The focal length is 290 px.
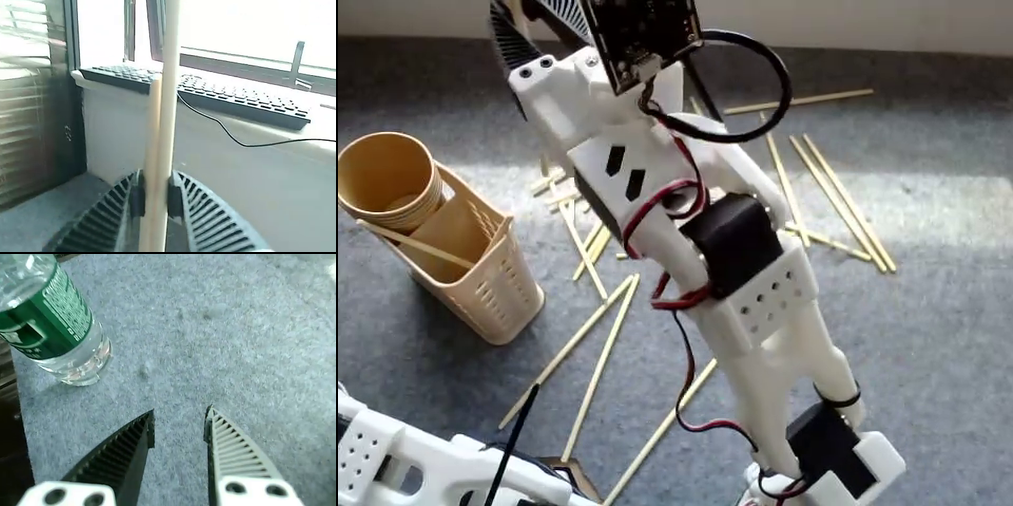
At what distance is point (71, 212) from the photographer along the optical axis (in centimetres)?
60.9

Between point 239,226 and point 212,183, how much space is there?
0.453m

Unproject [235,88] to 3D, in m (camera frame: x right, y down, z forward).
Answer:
(0.120, -0.065, 0.506)

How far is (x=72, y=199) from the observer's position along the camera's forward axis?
0.647 metres

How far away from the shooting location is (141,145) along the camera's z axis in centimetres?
63.6

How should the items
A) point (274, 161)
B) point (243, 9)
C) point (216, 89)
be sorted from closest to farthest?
point (274, 161), point (216, 89), point (243, 9)

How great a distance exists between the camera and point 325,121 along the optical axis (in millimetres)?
442

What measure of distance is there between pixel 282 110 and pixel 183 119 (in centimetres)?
18.1

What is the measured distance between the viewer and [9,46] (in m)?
0.568

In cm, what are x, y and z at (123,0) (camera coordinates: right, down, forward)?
(-10.9, -30.6, 71.1)

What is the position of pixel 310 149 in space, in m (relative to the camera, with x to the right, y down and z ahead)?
(0.195, 0.032, 0.392)

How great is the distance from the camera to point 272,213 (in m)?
0.467

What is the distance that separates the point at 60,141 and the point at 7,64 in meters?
0.216

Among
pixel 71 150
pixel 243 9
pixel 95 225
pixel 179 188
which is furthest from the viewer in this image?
pixel 71 150

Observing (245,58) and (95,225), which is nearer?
(95,225)

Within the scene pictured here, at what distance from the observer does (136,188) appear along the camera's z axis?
0.114 metres

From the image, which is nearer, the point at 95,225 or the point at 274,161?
the point at 95,225

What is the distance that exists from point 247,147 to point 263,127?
0.164 feet

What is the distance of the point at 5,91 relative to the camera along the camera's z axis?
1.937 feet

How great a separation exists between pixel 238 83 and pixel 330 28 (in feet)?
0.745

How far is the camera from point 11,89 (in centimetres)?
59.9

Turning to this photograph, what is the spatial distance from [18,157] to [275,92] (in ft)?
1.799
